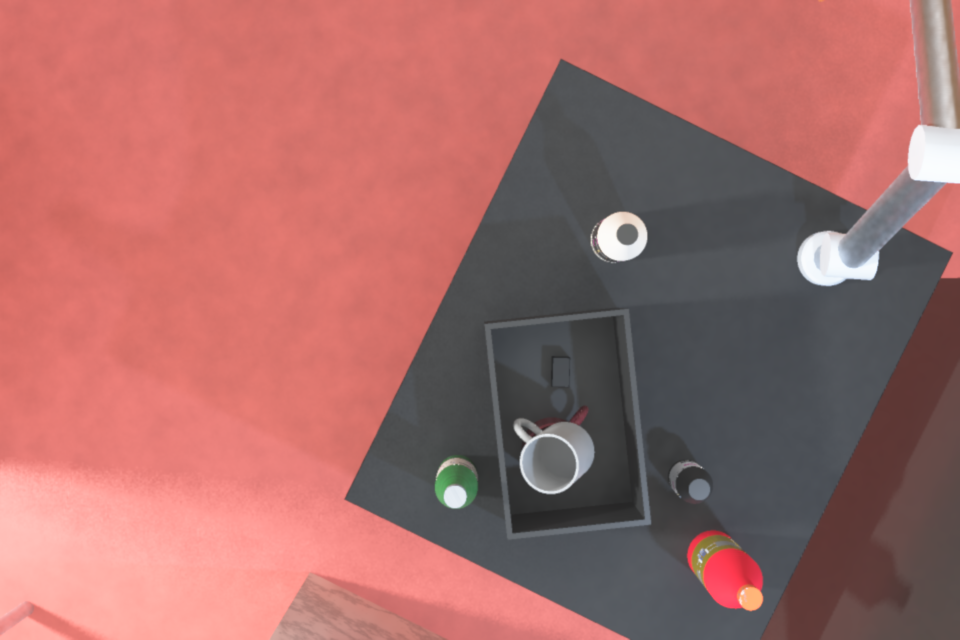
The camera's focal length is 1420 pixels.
Question: How much jaw opening does the mug seen at 554,455 require?
A: 0.3 ft
B: 0.7 ft
Answer: A

Question: how far away is the bottle seen at 690,481 from the camera in this shot
A: 4.0 ft
B: 2.4 ft
C: 6.6 ft
Answer: C

